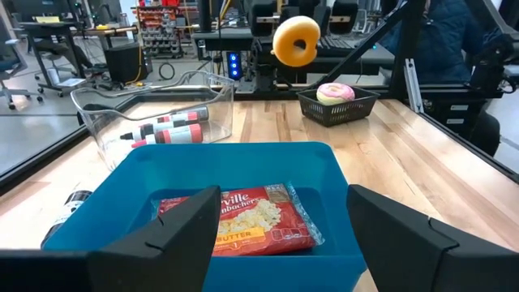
Operator: Distance the end effector must still advance to draw level with the tray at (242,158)?
Robot: 22.7 cm
Operator: What three-part shift, in the hand's frame, reaches the popcorn packet?
Robot: left by 3.4 cm, down by 11.6 cm, forward by 14.7 cm
